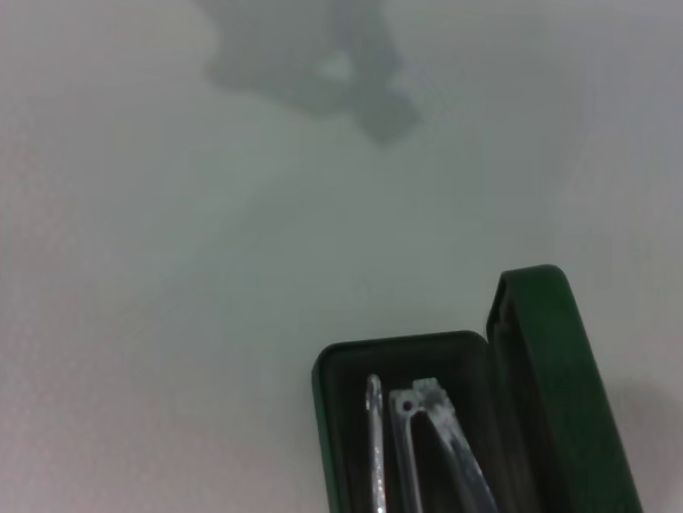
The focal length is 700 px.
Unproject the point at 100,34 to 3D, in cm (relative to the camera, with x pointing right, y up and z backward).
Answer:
(-9.7, 9.0, -28.4)

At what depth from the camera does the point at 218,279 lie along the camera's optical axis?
0.250 metres

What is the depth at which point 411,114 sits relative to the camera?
297mm

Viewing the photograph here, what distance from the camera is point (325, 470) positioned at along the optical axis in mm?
226

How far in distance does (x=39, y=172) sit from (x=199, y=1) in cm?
10.3

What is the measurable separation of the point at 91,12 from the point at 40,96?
4.5cm

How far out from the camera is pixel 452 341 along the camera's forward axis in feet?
0.802

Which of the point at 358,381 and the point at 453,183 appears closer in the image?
the point at 358,381

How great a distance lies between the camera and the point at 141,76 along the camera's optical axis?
0.279 m

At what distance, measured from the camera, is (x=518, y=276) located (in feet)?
0.621

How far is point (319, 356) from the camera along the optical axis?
0.784 ft

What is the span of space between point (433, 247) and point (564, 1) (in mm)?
160

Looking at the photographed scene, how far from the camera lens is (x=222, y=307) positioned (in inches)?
9.70

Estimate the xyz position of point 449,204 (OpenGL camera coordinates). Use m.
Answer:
(0.044, 0.021, -0.282)

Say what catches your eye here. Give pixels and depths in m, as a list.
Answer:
- case (543, 369): 0.176 m

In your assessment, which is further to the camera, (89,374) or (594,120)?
(594,120)

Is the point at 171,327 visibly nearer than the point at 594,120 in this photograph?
Yes

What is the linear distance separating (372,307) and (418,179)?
61mm
